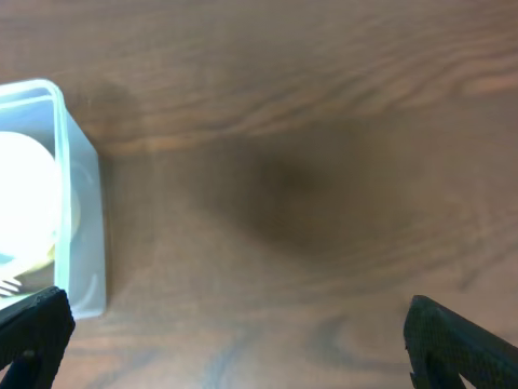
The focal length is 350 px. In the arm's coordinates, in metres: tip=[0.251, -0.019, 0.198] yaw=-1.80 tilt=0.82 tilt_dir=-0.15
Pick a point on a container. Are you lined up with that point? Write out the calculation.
Container: pixel (18, 107)
Spot straight below the gripper: (254, 330)
Error right in the image ≈ -0.181 m
Error up in the image ≈ 0.161 m
Image right, in the arm's axes = (cos(yaw), sin(yaw)) = (cos(-1.80), sin(-1.80)) = (-0.227, -0.974)
Image up, in the arm's axes = (-sin(yaw), cos(yaw)) = (0.974, -0.227)
Move = error right × image right + error up × image up = -0.181 × (-0.227, -0.974) + 0.161 × (0.974, -0.227) = (0.198, 0.140) m
New position = tip + move = (0.251, -0.019) + (0.198, 0.140) = (0.449, 0.121) m
Distance to move = √(0.198² + 0.140²) = 0.242 m
Lined up (within 0.02 m)? 0.242 ≥ 0.02, so no
